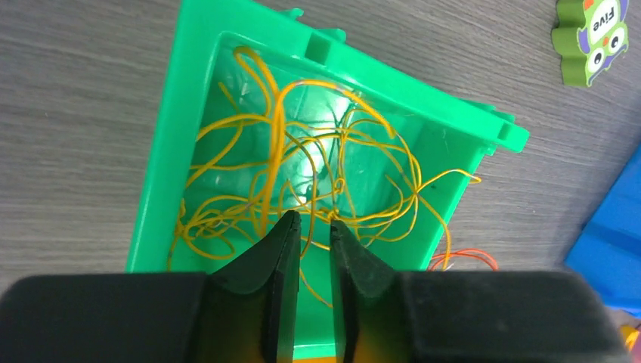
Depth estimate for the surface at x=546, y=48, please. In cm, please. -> 24.3 cm.
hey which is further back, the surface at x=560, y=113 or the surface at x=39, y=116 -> The surface at x=560, y=113.
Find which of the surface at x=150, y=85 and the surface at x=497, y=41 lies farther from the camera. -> The surface at x=497, y=41.
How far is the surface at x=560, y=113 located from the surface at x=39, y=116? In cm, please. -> 35.5 cm.
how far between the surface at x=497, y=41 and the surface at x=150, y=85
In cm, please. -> 21.7 cm.
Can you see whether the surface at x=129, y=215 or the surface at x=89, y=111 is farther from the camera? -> The surface at x=129, y=215.
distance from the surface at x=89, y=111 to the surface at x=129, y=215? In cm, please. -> 5.3 cm.
